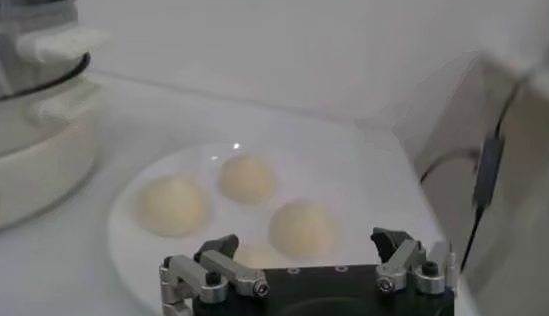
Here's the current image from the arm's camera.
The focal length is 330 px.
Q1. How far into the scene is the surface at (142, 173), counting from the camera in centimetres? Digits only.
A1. 45.7

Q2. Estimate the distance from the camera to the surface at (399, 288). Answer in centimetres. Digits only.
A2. 14.4

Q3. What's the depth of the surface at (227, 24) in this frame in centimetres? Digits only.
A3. 64.7

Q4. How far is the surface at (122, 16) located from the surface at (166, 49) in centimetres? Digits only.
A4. 10.2

